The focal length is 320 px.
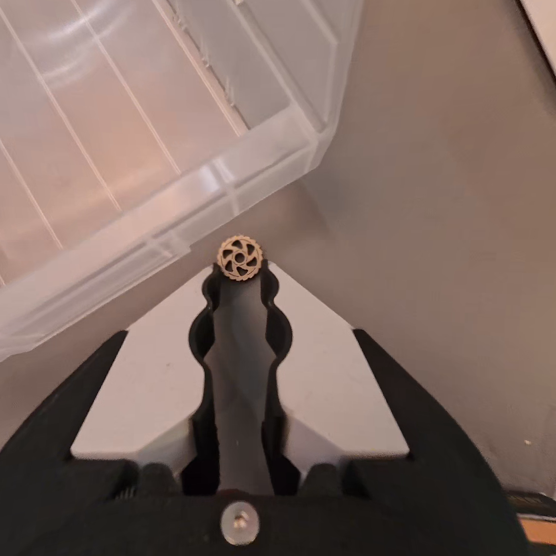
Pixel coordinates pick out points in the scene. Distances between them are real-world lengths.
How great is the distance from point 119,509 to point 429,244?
0.16 meters

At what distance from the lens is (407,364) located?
154 mm

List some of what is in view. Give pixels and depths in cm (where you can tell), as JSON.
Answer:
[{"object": "small wooden gear", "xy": [239, 260], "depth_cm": 15.3}, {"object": "clear plastic bin", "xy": [109, 240]}, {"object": "worktop", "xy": [439, 291], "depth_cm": 15.9}]

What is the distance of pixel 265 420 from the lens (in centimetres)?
14.6

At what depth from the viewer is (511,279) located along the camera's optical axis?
0.530ft

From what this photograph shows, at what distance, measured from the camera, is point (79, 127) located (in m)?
0.16

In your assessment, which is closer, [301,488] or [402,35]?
[301,488]

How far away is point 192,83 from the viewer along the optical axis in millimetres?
162

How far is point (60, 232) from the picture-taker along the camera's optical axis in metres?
0.15

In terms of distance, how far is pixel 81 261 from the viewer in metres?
0.10

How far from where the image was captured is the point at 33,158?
153 millimetres

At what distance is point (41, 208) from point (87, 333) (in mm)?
67

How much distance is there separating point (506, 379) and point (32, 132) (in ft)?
0.84

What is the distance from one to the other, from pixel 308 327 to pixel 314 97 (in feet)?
0.23

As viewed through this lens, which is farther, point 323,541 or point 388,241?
point 388,241

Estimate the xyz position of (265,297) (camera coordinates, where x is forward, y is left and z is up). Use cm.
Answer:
(12.7, 0.6, -0.9)

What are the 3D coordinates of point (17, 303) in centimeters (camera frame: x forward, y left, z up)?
(9.8, 8.8, -0.9)
